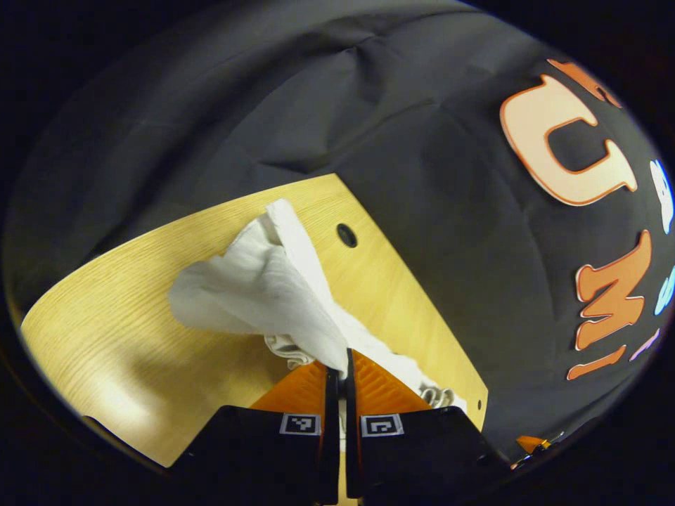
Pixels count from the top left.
Which of the spot at x=262, y=181 and the spot at x=169, y=229 is the camera farther from?
the spot at x=262, y=181
Please compare the spot at x=370, y=214 and the spot at x=521, y=266 and say which is nearer to the camera.
the spot at x=521, y=266
Please verify whether the lens is less than 30 millimetres from the spot at x=268, y=399. Write 1 for yes and 0 for no.
0
What's the distance from my viewpoint to the spot at x=523, y=211?
326 millimetres
How much distance lies between the spot at x=268, y=399 and the spot at x=262, y=181, point to point?
440 millimetres
Checking: how far is the spot at x=444, y=329 from my camera right now?
533 millimetres
Work out how far the spot at x=523, y=211 is from the spot at x=169, y=229.
560 millimetres
